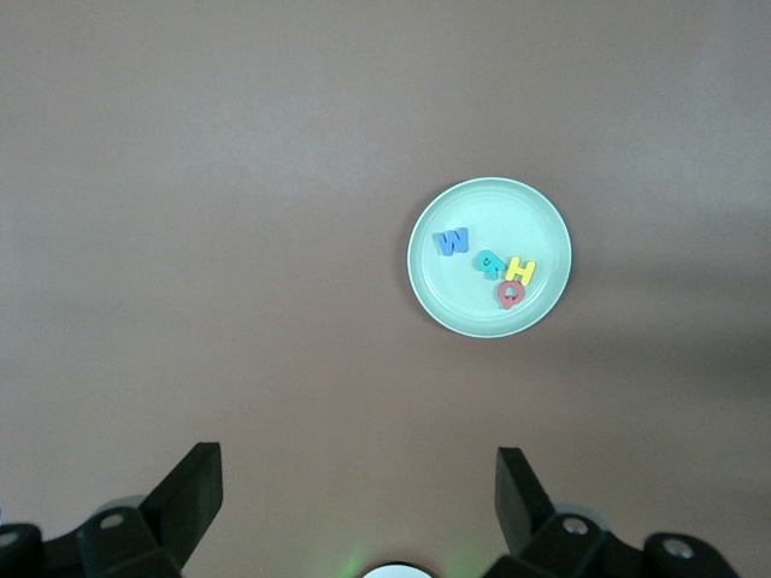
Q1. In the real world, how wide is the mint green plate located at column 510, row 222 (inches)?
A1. Approx. 7.9 in.

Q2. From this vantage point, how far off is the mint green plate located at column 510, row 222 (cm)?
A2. Approx. 58.5 cm.

